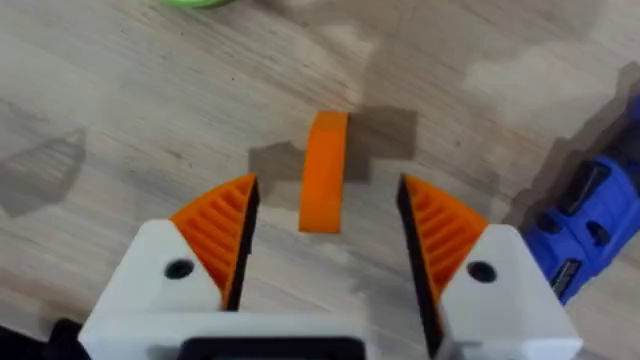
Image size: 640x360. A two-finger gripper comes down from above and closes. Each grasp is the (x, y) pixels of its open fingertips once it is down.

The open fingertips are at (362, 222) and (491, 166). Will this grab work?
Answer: No

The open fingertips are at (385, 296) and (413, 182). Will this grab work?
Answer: No

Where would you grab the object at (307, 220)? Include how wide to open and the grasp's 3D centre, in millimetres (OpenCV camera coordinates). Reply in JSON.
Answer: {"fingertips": [[286, 168], [365, 170]], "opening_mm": 41, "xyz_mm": [1, -3, 189]}

